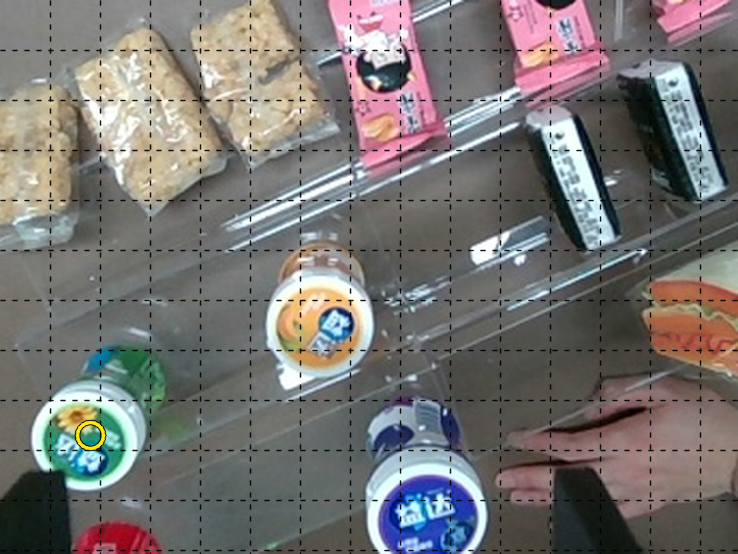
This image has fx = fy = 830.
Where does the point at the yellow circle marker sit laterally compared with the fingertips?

13.7 centimetres to the left

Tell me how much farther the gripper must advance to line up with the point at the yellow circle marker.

about 25.9 centimetres

